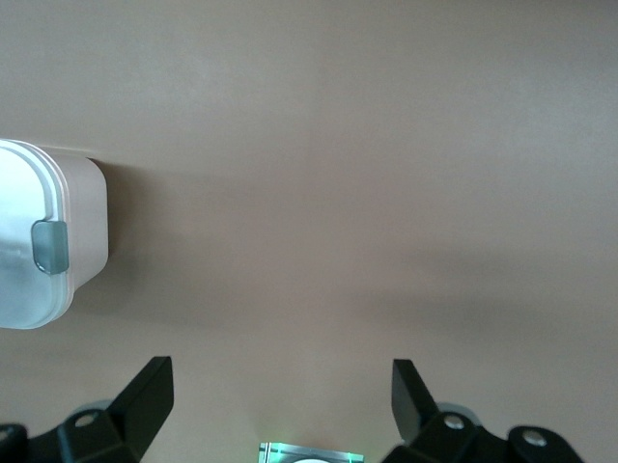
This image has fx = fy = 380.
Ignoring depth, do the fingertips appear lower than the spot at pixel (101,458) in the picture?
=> No.
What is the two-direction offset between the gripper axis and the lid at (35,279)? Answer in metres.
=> 0.328 metres to the left; 0.031 metres down.
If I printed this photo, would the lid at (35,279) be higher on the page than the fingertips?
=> Yes.
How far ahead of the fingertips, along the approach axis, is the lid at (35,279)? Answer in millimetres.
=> ~295 millimetres.
